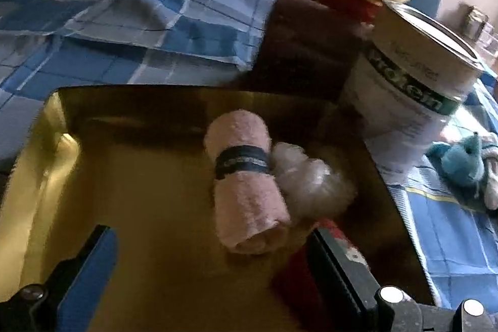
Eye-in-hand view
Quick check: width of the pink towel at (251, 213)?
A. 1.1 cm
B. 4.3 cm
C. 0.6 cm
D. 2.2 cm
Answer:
B. 4.3 cm
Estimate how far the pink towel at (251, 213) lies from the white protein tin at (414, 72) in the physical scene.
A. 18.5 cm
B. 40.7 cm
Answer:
A. 18.5 cm
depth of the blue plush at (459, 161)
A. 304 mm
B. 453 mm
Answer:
A. 304 mm
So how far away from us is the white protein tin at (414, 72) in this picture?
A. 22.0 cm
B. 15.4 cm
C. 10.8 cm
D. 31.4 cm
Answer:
A. 22.0 cm
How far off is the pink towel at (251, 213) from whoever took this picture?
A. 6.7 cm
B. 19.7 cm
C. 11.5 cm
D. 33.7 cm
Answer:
B. 19.7 cm
